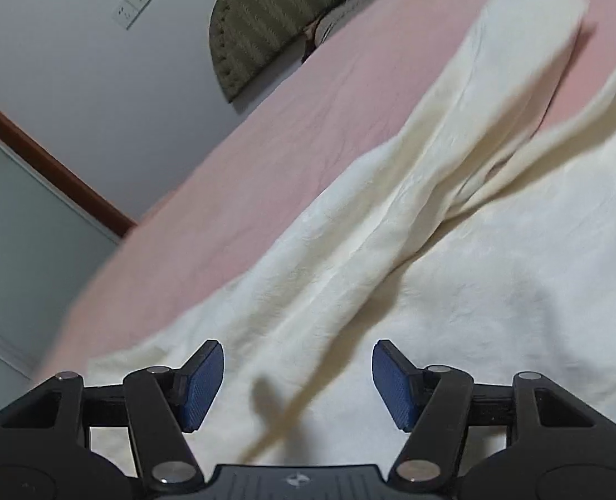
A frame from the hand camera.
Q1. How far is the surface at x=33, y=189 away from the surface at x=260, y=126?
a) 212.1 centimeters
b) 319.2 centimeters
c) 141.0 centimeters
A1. c

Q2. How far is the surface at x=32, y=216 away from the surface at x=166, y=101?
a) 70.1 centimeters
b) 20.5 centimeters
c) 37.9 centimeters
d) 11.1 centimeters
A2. a

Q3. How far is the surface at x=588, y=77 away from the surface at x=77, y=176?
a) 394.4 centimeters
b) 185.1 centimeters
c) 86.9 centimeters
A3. b

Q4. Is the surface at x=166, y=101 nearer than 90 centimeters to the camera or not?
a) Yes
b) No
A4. b

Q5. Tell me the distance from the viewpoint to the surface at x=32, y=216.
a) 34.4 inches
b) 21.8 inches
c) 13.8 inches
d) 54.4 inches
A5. d

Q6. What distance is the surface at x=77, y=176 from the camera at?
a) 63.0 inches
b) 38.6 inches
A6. a

